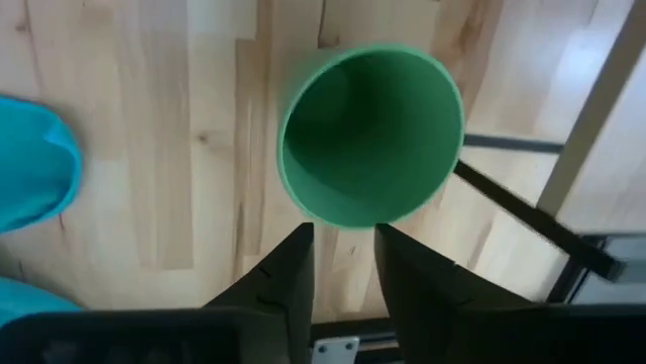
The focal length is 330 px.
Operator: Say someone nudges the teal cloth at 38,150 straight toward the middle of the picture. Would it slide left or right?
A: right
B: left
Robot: A: right
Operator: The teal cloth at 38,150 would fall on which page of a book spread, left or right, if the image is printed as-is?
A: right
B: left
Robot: B: left
